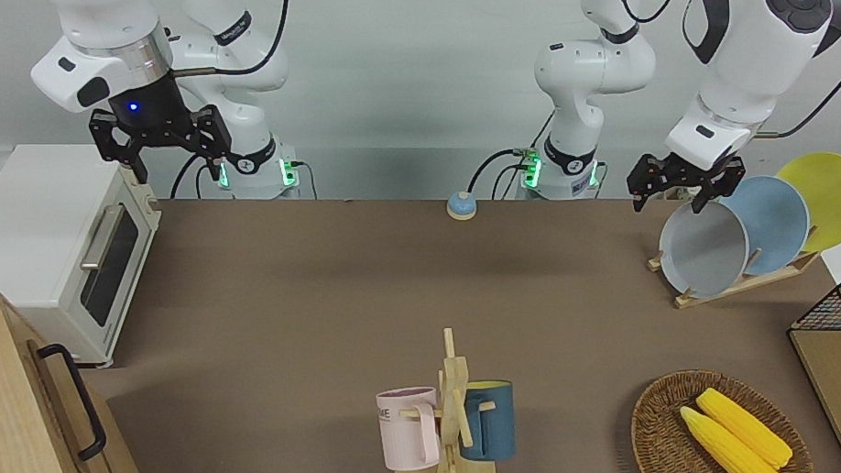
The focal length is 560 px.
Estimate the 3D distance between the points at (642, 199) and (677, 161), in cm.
9.0
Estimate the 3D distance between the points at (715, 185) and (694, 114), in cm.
18.5
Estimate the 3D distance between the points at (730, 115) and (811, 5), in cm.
12.8
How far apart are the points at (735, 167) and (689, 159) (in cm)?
15.1
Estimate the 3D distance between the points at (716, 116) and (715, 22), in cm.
10.5
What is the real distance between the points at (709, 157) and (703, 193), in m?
0.193
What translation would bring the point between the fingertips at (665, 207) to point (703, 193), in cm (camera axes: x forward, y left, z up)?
-2.9, -4.4, 1.6
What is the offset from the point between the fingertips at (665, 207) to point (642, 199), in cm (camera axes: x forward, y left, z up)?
-3.1, 4.9, 0.7
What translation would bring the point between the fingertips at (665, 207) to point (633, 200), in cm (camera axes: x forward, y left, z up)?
-1.7, 5.7, 0.8
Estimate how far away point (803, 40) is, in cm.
57.9
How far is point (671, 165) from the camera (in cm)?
78.5
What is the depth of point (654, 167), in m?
0.790
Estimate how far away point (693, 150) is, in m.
0.683
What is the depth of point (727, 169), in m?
0.798
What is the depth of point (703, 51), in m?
0.671
